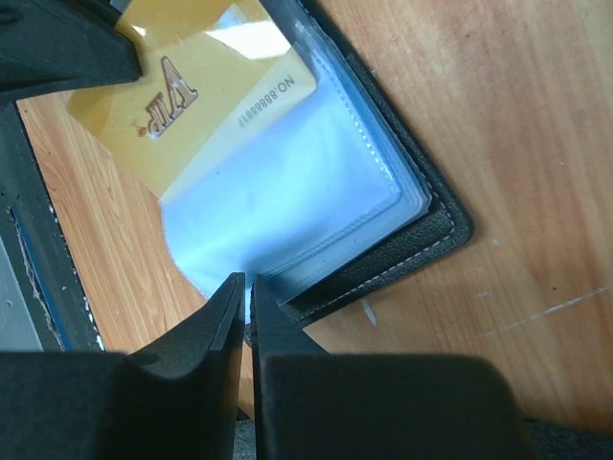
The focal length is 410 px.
How far back from the lens is point <148, 113>?
Roughly 13.9 cm.
I want to know how far point <181, 150> is from the camera.
Roughly 14.3 cm.
Estimate how far from the lens point <240, 168> is.
Roughly 13.4 cm.
Which of point <588, 93> or point <445, 294> is the shorter distance from the camera?
Point <588, 93>.
